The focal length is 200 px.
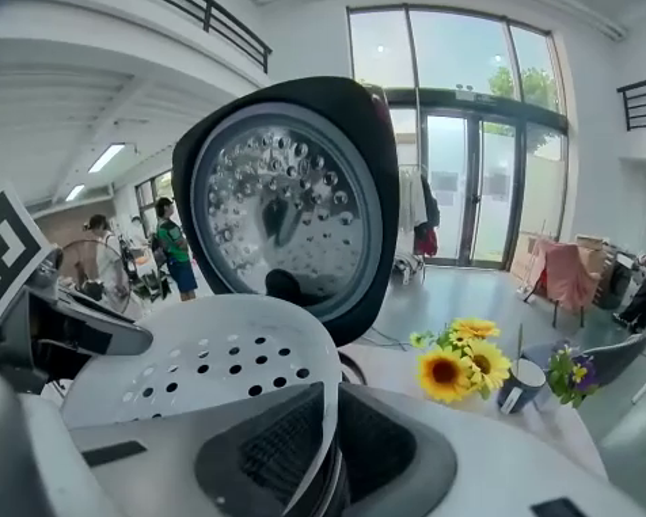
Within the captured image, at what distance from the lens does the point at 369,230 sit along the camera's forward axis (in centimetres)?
16.5

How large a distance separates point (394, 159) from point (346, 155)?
34mm

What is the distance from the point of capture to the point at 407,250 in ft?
10.072

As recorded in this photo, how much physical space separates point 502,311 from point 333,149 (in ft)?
8.548

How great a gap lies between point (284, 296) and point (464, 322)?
32.9 cm

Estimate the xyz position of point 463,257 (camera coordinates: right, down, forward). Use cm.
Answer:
(226.9, -7.5, 294.0)

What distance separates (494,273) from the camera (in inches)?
105.46

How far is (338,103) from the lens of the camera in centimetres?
12.9

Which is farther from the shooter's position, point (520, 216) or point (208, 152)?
point (520, 216)

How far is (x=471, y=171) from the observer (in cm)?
259.0

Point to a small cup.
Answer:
(523,384)

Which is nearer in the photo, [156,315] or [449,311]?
[156,315]

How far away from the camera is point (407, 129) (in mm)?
2709

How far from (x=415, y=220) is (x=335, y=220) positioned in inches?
104.46

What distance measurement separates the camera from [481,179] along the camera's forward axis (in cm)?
256.9

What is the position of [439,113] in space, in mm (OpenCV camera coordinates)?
(1649, -2190, 2498)

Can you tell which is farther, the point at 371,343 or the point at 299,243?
the point at 371,343

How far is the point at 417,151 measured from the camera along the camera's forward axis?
2.754 m
